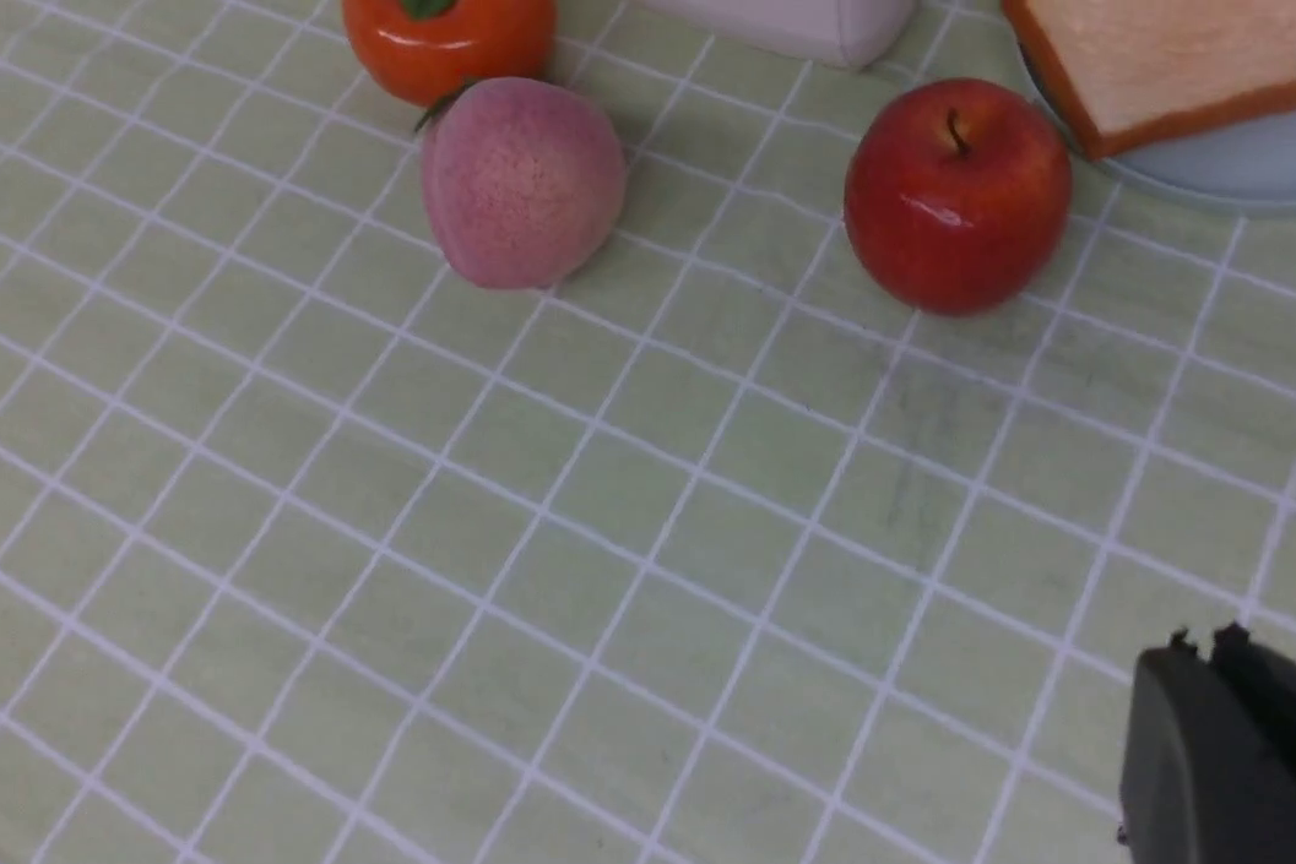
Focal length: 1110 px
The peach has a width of 8 cm.
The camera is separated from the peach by 41 cm.
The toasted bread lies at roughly 41 cm from the camera.
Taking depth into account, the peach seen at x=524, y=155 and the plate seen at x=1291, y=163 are 29 cm apart.
